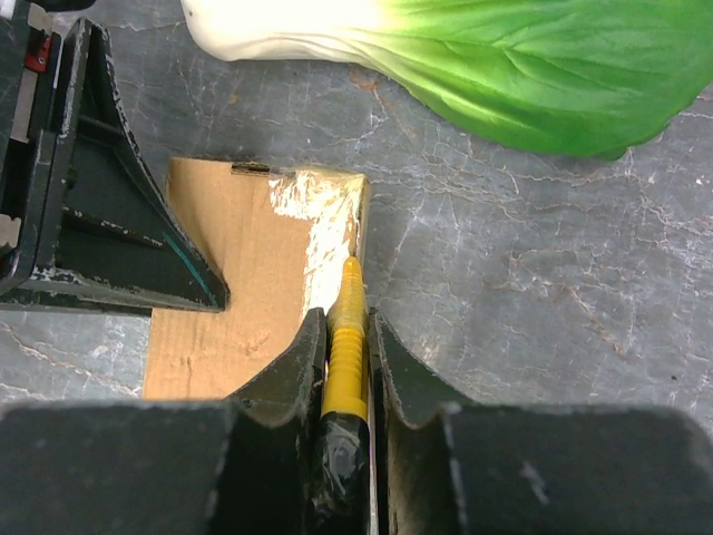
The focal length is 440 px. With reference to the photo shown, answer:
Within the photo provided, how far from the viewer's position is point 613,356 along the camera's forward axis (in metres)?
0.240

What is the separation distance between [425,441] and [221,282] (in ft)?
0.553

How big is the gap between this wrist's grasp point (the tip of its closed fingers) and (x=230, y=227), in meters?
0.085

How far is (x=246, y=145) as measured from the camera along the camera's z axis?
9.77 inches

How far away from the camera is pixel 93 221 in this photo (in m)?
0.151

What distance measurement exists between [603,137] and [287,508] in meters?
0.202

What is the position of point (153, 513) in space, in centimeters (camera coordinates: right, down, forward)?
(-1.4, 1.7, 3.0)

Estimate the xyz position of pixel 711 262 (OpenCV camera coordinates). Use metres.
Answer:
(0.197, -0.003, 0.238)

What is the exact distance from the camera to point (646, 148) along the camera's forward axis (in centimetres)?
23.9

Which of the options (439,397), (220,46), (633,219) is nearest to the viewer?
(439,397)

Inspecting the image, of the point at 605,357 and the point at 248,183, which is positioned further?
the point at 605,357

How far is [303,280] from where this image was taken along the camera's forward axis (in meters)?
0.197

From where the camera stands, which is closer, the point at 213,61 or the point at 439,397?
the point at 439,397

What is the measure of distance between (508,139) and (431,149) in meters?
0.043

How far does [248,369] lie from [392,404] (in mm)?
138

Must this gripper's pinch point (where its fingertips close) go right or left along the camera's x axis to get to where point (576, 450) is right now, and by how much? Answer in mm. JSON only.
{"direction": "right", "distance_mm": 19}

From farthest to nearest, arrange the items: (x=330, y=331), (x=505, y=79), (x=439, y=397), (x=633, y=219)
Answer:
(x=633, y=219) > (x=505, y=79) > (x=330, y=331) > (x=439, y=397)

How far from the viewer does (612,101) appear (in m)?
0.183

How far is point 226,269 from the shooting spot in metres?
0.201

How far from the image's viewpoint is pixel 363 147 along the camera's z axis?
245 millimetres

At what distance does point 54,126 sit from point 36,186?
29mm

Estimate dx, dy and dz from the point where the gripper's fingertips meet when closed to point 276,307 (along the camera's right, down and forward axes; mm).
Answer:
(-33, -1, 49)

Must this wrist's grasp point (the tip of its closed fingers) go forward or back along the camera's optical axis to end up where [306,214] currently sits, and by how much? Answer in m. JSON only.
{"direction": "forward", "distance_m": 0.047}

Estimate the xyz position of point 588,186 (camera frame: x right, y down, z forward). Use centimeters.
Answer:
(13.0, -4.5, 24.0)

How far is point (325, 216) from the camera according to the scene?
19.5 centimetres

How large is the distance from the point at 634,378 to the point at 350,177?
19.3 centimetres

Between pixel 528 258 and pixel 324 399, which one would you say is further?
pixel 528 258
